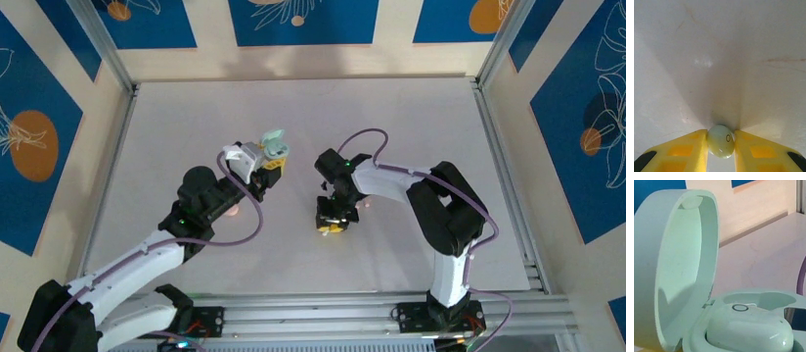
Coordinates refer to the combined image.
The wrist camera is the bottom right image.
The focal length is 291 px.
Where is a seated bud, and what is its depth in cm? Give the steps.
Pixel: (747, 334)
Edges: (709, 317), (793, 343)
Size in the image = sqrt((793 - 709)^2 + (343 - 317)^2) = 88 px
True size ≈ 2.1 cm
Distance from the camera = focal length * true size / size in the image = 291 * 2.1 / 88 = 6.9 cm
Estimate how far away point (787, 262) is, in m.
0.636
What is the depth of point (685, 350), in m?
0.066
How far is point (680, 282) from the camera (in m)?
0.091
